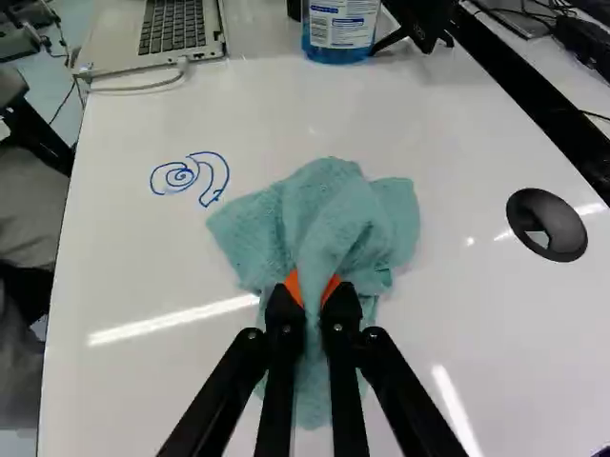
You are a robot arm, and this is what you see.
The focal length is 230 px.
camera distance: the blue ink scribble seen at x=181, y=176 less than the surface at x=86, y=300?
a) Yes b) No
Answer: b
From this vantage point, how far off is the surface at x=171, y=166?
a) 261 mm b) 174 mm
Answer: a
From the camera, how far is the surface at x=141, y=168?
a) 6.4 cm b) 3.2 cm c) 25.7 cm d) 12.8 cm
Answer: c
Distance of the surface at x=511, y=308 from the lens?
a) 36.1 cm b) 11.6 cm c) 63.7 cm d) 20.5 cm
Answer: d
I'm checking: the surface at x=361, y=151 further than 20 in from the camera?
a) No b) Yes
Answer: a
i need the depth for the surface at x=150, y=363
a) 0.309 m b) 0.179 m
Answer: b
